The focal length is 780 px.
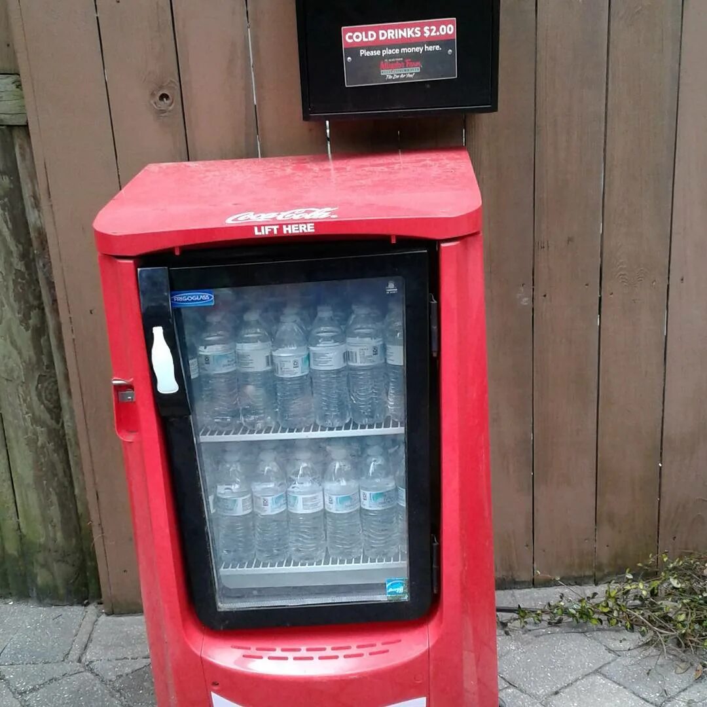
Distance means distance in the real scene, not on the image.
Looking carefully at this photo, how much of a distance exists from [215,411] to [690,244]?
170 cm

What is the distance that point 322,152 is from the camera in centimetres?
256

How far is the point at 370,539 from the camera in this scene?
88.2 inches

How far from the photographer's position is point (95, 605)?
304 centimetres

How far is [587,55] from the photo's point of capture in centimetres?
248

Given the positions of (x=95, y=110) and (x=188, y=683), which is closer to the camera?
(x=188, y=683)

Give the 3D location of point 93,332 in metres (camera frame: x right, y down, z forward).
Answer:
(-0.90, -0.07, 2.68)

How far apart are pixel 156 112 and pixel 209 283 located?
0.98m

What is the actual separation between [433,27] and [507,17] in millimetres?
351

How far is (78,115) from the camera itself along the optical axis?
2.51 m

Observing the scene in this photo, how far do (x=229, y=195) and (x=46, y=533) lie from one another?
67.4 inches

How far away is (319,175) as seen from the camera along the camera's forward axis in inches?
85.3

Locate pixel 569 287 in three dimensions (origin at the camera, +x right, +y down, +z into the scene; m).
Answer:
(0.75, -0.23, 2.67)

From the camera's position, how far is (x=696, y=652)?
2.62 meters

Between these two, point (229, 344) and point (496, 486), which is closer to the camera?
point (229, 344)

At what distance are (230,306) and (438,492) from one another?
74 cm

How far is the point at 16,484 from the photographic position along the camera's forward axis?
9.56 feet

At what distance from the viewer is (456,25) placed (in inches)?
88.0

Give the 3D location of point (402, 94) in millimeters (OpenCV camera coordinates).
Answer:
(147, -771, 2311)

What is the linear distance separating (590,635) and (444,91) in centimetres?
193

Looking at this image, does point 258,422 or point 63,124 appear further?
point 63,124
